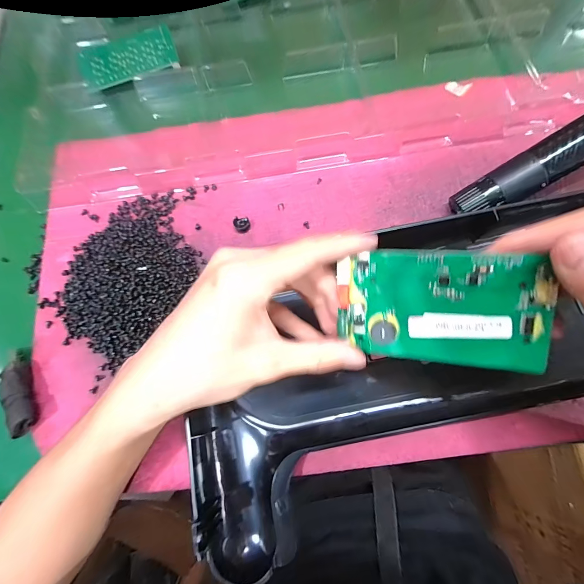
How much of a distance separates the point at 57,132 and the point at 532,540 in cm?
91.3

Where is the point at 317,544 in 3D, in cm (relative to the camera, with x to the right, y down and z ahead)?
(2.7, 27.0, 33.6)

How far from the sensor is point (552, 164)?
0.240m

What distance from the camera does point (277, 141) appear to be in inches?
12.22

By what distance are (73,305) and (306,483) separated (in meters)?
0.310

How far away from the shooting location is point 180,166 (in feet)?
1.004

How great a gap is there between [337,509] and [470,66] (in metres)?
0.512

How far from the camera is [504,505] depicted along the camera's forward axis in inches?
24.59

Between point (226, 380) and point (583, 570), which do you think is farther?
point (583, 570)

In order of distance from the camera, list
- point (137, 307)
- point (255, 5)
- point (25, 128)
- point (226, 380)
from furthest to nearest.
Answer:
point (255, 5) > point (25, 128) > point (137, 307) > point (226, 380)

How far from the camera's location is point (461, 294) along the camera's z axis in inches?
6.57

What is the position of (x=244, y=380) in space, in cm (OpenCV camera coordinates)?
(-2.5, 4.7, 16.6)

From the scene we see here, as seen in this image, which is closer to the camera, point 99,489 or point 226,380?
point 226,380

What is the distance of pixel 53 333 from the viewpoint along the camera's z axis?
0.265 metres

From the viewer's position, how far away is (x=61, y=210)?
0.977 ft

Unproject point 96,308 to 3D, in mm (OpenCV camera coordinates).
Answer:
(-159, 13, 257)

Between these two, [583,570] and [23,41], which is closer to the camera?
[23,41]

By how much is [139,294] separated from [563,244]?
270 millimetres

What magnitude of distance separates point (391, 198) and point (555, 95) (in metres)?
0.195

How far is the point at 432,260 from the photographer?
0.169 metres

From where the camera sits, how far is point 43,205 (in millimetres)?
305

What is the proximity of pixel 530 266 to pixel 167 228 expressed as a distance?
0.894ft

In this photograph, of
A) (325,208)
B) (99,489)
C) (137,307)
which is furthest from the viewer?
(325,208)
